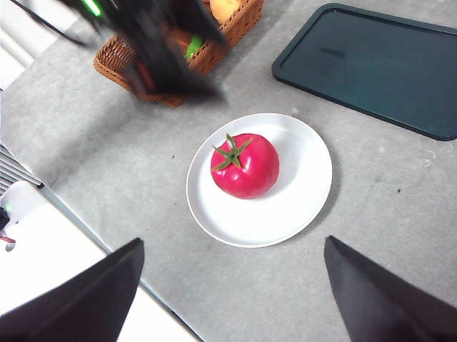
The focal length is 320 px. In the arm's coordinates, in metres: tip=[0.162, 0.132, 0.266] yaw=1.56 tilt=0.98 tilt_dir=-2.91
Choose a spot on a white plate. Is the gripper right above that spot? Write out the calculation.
White plate: pixel (262, 221)
Where the gripper would land: (316, 326)
Offset right in the image ≈ -0.047 m
Offset up in the image ≈ 0.112 m
Image right, in the arm's axes = (cos(yaw), sin(yaw)) = (cos(1.56), sin(1.56)) = (0.011, 1.000)
Image up, in the arm's axes = (-sin(yaw), cos(yaw)) = (-1.000, 0.011)
Move = offset right · image right + offset up · image up = -0.047 · (0.011, 1.000) + 0.112 · (-1.000, 0.011) = (-0.113, -0.046) m
Target = tip + move = (0.162, 0.132) + (-0.113, -0.046) = (0.049, 0.086) m
Distance to move = √((-0.113)² + (-0.046)²) = 0.122 m
Lined up (within 0.02 m)? 0.122 ≥ 0.02, so no
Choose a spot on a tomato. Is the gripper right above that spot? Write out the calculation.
Tomato: pixel (245, 163)
Where the gripper would land: (316, 326)
Offset right in the image ≈ -0.047 m
Offset up in the image ≈ 0.154 m
Image right, in the arm's axes = (cos(yaw), sin(yaw)) = (cos(1.56), sin(1.56)) = (0.011, 1.000)
Image up, in the arm's axes = (-sin(yaw), cos(yaw)) = (-1.000, 0.011)
Move = offset right · image right + offset up · image up = -0.047 · (0.011, 1.000) + 0.154 · (-1.000, 0.011) = (-0.155, -0.045) m
Target = tip + move = (0.162, 0.132) + (-0.155, -0.045) = (0.007, 0.087) m
Distance to move = √((-0.155)² + (-0.045)²) = 0.161 m
Lined up (within 0.02 m)? 0.161 ≥ 0.02, so no
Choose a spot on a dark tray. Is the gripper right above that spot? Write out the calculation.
Dark tray: pixel (386, 67)
Where the gripper would land: (316, 326)
Offset right in the image ≈ 0.133 m
Offset up in the image ≈ 0.304 m
Image right, in the arm's axes = (cos(yaw), sin(yaw)) = (cos(1.56), sin(1.56)) = (0.011, 1.000)
Image up, in the arm's axes = (-sin(yaw), cos(yaw)) = (-1.000, 0.011)
Move = offset right · image right + offset up · image up = 0.133 · (0.011, 1.000) + 0.304 · (-1.000, 0.011) = (-0.303, 0.136) m
Target = tip + move = (0.162, 0.132) + (-0.303, 0.136) = (-0.141, 0.268) m
Distance to move = √((-0.303)² + 0.136²) = 0.332 m
Lined up (within 0.02 m)? 0.332 ≥ 0.02, so no
